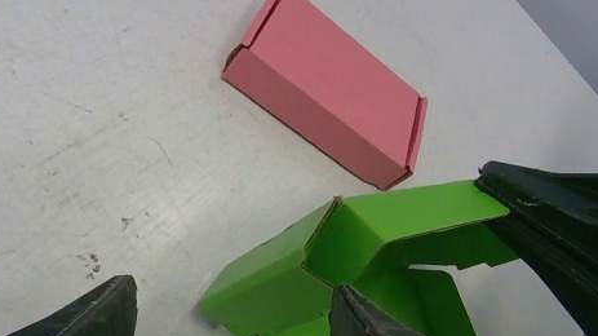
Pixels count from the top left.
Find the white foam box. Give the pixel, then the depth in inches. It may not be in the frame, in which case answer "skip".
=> skip
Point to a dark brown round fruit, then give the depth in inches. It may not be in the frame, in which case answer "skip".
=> skip
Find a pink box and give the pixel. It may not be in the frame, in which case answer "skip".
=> (327, 83)
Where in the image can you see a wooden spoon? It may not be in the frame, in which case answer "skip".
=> skip
